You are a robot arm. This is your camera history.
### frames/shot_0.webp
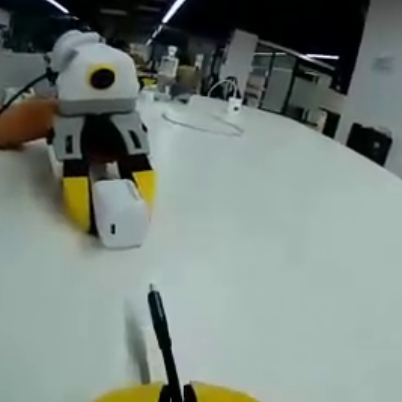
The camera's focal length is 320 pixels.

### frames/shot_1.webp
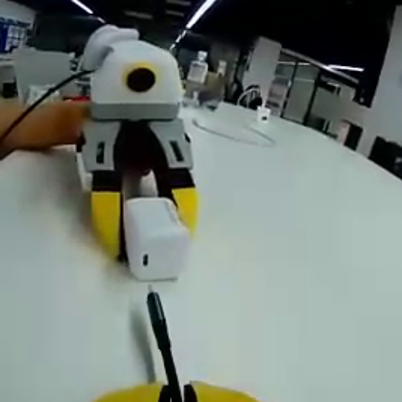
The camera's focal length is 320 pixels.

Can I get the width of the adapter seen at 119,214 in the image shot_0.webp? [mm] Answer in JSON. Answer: {"answer_mm": 40}
